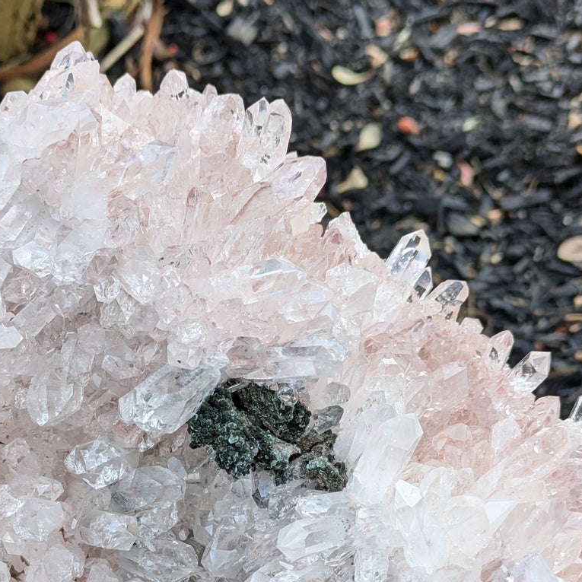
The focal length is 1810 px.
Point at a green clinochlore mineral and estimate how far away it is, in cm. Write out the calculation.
Location: (267, 436)
Edge pixels: (200, 408), (344, 467)
Size in the image = √((344 − 200)² + (467 − 408)²) = 156 px
Actual size ≈ 4.6 cm
Distance from the camera = focal length × actual size / size in the image = 1810 × 4.6 / 156 = 53.4 cm
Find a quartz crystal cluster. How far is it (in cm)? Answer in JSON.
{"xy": [256, 501], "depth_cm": 55.2}
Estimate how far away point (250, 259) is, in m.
0.532
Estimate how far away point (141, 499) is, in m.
0.554
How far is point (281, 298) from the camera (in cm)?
52.0
